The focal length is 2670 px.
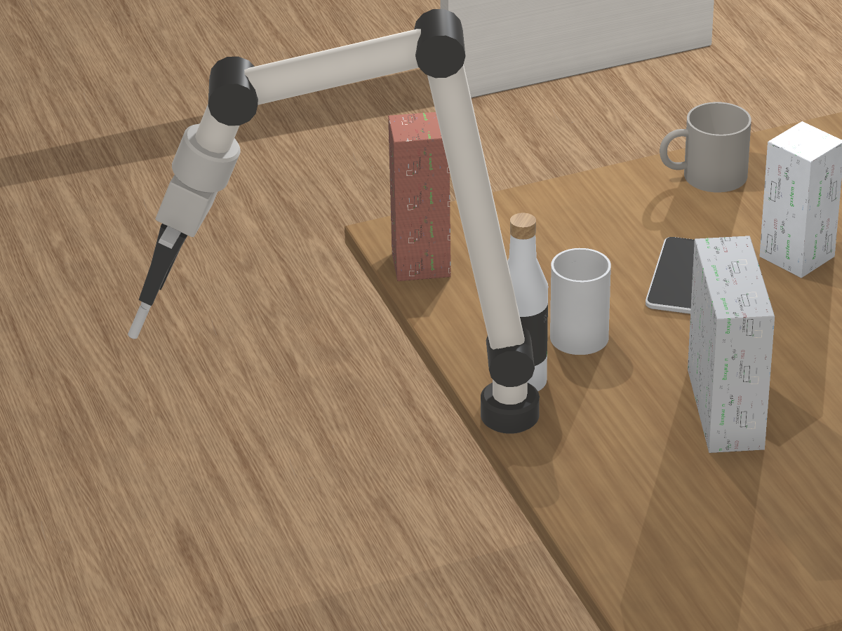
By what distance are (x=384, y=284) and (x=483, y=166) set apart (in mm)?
475

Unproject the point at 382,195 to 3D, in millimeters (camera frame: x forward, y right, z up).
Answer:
(4720, -69, 213)

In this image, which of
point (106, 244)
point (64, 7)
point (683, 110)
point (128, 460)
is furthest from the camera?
point (64, 7)

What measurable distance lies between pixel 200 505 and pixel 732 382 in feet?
4.046

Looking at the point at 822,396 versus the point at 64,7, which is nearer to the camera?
the point at 822,396

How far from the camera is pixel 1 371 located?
14.161ft

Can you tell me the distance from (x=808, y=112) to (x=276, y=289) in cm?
110.0

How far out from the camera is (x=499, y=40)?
492.9 centimetres

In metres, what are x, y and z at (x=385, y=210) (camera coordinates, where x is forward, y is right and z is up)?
(4.680, -0.062, 0.184)

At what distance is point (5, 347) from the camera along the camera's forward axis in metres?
4.370

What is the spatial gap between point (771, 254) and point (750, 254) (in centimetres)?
32.1

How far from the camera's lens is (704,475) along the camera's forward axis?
10.036 ft

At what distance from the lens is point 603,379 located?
3.209 metres

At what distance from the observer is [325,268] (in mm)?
4538

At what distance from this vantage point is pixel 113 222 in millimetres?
4663

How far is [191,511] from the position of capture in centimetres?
402.5

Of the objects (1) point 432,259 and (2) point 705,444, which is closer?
(2) point 705,444
